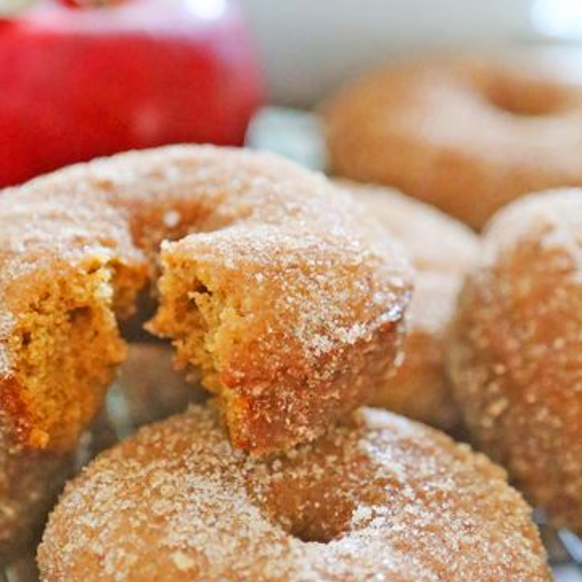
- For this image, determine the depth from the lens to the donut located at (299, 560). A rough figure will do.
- 0.31 m.
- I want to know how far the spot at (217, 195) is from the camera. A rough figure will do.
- 0.35 m.
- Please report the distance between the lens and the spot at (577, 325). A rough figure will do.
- 0.35 m.
